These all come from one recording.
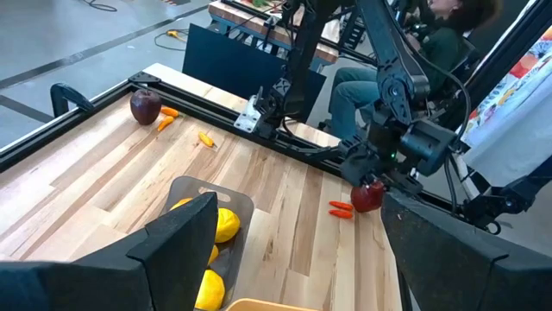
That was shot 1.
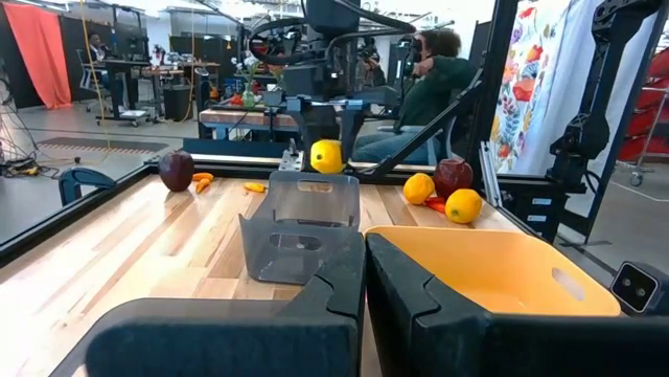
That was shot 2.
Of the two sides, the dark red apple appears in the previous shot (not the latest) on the left.
